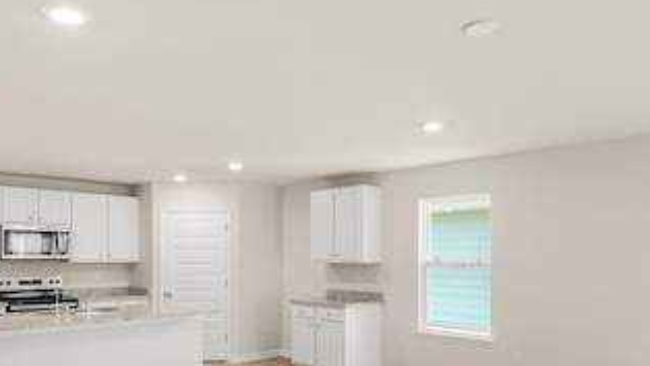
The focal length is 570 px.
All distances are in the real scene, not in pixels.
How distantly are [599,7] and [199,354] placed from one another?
471 cm

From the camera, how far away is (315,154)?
17.9 ft

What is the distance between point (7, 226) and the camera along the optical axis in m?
6.52

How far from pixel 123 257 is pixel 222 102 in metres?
4.49

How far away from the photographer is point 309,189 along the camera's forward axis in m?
7.65

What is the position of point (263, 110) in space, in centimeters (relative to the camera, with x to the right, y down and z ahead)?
(-40, -46, 387)

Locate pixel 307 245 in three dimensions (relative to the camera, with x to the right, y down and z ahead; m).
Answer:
(-0.22, 0.85, 7.59)

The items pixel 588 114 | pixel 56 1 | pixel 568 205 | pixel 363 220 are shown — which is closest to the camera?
pixel 56 1

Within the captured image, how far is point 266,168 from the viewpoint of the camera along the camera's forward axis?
638cm

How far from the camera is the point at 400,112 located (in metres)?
3.90

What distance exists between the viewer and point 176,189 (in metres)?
7.57

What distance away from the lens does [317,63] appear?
9.66ft

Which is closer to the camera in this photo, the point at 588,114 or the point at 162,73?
the point at 162,73

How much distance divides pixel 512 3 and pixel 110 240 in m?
6.32

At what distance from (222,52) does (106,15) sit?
57cm

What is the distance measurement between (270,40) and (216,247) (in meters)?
5.21

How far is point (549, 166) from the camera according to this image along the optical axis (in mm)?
5178

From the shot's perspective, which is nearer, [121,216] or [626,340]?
[626,340]

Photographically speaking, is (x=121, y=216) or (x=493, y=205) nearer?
(x=493, y=205)

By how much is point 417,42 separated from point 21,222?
18.7 ft

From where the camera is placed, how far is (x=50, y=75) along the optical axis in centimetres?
315

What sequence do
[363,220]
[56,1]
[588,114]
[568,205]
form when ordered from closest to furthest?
[56,1]
[588,114]
[568,205]
[363,220]

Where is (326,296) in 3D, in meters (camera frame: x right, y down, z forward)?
(0.02, 1.46, 7.13)
